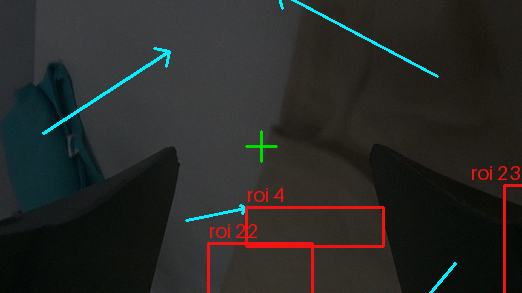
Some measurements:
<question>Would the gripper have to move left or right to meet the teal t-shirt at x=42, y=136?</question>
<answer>Left.</answer>
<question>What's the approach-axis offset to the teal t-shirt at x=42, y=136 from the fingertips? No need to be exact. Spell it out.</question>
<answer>Seventeen centimetres.</answer>
